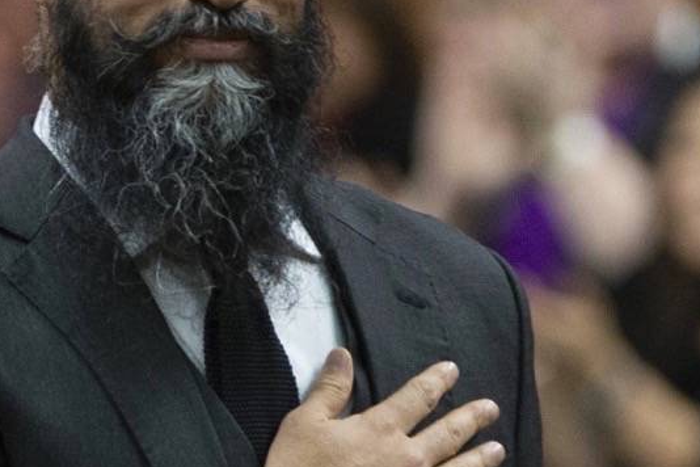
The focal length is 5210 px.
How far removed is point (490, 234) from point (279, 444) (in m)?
4.81

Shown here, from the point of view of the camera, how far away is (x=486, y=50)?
9908mm

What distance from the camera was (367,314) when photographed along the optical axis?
4.99 m

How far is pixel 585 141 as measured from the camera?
9.80 meters

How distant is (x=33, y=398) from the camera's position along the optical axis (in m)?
4.65

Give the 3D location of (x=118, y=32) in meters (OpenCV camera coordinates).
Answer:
(-0.21, -0.19, 4.83)

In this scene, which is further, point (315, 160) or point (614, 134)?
point (614, 134)

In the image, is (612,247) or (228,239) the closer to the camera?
(228,239)

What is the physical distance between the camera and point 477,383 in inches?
199

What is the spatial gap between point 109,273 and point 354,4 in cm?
445

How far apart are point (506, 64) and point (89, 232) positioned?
4930mm

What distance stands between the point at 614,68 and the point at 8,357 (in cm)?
559

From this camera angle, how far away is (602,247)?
9.69 meters

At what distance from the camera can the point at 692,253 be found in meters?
9.59

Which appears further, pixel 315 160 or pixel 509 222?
pixel 509 222

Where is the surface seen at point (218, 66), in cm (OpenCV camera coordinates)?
(-12, -15, 482)

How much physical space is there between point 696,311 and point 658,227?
0.17 metres

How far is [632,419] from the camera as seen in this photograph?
935 centimetres

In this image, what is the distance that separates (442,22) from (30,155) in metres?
5.42

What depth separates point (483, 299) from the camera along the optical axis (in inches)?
205

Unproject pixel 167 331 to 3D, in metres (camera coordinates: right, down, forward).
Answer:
(-0.17, 0.09, 4.81)
